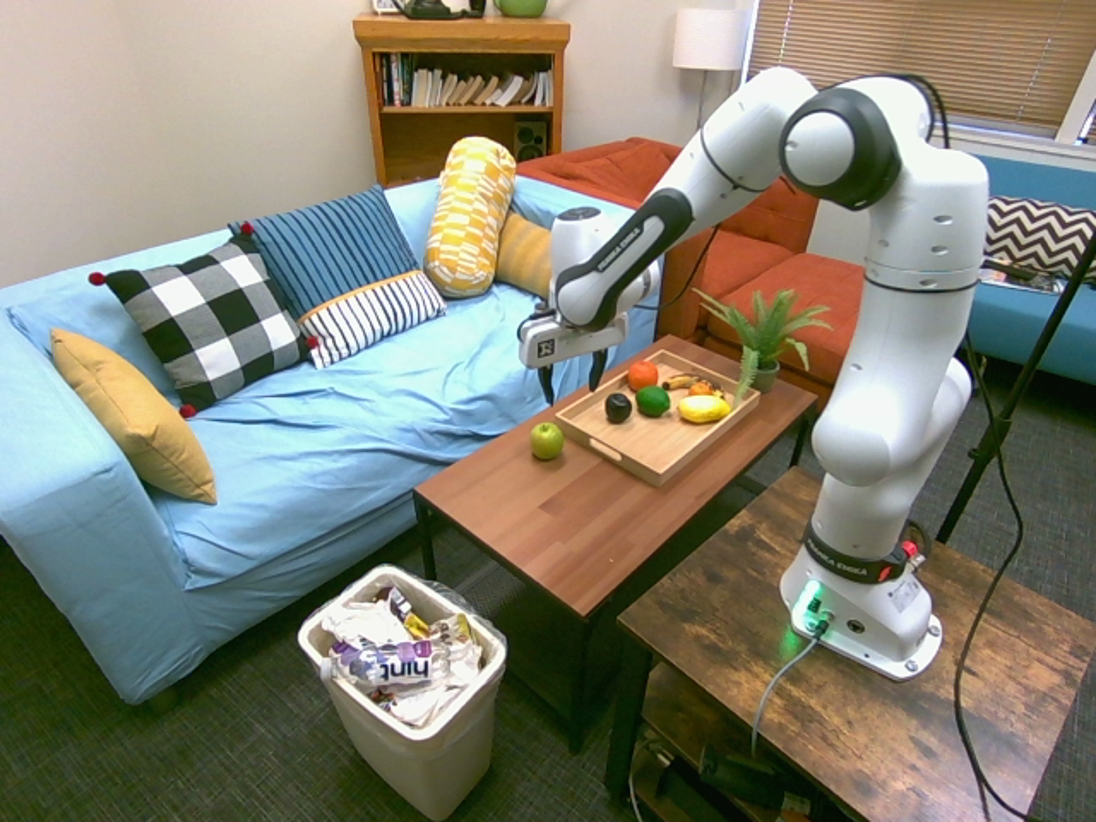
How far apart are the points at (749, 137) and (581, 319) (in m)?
0.32
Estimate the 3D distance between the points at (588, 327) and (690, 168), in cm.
25.8
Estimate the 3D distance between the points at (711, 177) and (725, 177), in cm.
1.7
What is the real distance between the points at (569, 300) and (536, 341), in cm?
17.3
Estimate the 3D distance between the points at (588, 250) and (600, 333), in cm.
18.0
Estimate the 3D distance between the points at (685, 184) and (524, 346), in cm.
39.9
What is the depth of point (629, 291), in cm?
98.5
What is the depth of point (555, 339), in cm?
114.0
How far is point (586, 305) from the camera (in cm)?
94.9
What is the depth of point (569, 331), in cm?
114.3
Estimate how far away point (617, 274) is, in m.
0.91
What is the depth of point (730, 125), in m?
0.77
